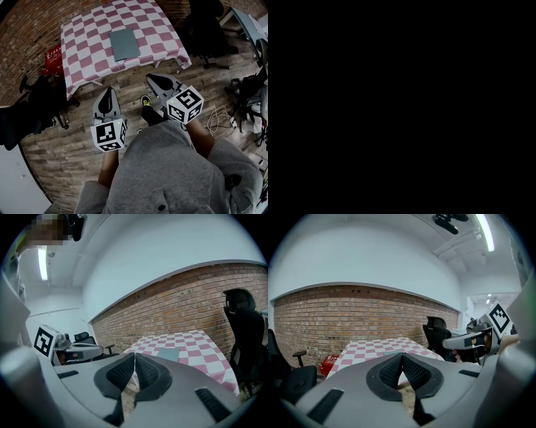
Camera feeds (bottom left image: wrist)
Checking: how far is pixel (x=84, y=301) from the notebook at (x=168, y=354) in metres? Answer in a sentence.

My estimate is 3.042 metres.

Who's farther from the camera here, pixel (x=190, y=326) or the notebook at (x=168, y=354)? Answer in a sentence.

Pixel (x=190, y=326) is further.

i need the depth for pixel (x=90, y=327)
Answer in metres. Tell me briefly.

Roughly 2.315 metres.

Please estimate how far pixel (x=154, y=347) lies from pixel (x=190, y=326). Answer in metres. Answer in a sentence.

It comes to 0.494 metres.

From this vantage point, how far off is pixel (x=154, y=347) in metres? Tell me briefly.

Close to 0.554 metres.

